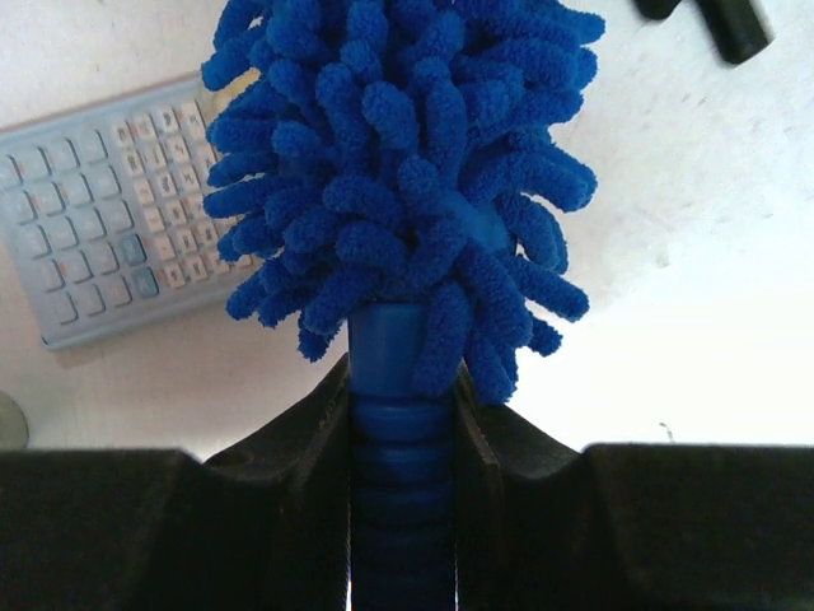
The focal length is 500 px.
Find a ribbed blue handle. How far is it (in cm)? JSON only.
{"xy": [402, 533], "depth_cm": 10.2}
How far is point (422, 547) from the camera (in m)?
0.10
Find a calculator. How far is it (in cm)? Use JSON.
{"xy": [111, 238], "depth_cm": 18.4}
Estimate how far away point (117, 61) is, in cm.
19.1
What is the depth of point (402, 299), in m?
0.10
